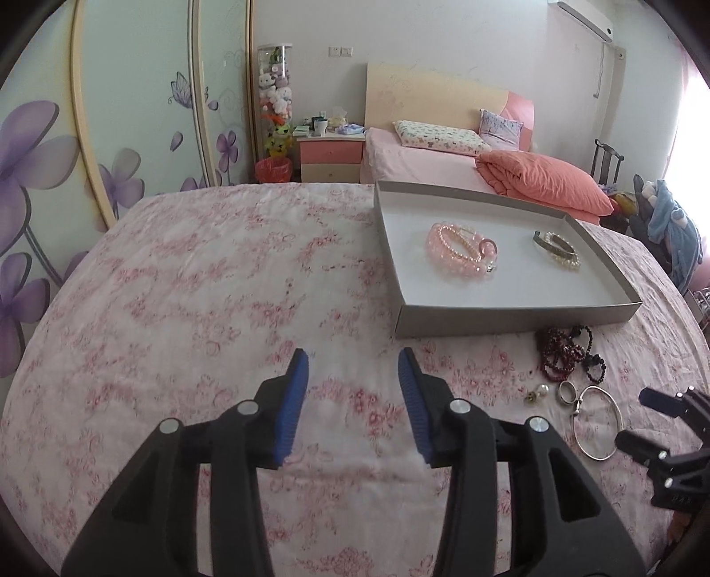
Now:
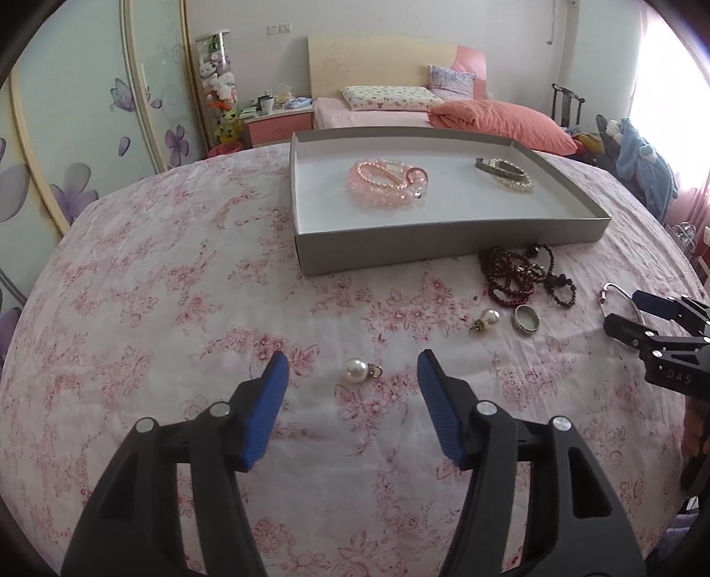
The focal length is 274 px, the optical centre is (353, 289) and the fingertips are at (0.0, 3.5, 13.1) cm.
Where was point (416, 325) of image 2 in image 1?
[485, 392]
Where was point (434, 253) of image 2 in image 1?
[502, 329]
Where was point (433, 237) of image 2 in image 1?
[508, 318]
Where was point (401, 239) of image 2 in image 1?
[485, 318]
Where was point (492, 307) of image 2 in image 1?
[543, 382]
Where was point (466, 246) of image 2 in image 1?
[527, 325]
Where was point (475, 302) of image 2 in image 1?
[530, 376]
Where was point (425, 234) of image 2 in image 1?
[503, 316]
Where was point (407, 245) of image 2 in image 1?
[487, 323]
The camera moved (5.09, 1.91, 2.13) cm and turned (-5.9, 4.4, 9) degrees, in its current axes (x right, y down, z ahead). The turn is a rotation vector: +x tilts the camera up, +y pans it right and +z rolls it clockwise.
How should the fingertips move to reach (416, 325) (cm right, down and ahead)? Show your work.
Match in image 1: (485, 392)
Lens distortion: too large to triangulate
Estimated depth ≈ 15.5 cm
Right of the camera = (x − centre x) × depth ÷ focal length = (416 − 353) × 15.5 ÷ 274 = 3.6 cm
Down from the camera = (y − centre y) × depth ÷ focal length = (325 − 289) × 15.5 ÷ 274 = 2.0 cm
Offset = (right, down, depth) − fingertips = (3.6, 2.0, 15.5) − (0.0, 3.5, 13.1) = (3.6, -1.5, 2.4) cm
Between the fingers? no
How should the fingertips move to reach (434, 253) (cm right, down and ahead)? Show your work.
Match in image 1: (502, 329)
Lens distortion: too large to triangulate
Estimated depth ≈ 18.1 cm
Right of the camera ≈ 5.5 cm
Down from the camera ≈ -2.5 cm
Offset = (right, down, depth) − fingertips = (5.5, -2.5, 18.1) − (0.0, 3.5, 13.1) = (5.5, -6.0, 5.0) cm
Between the fingers? no
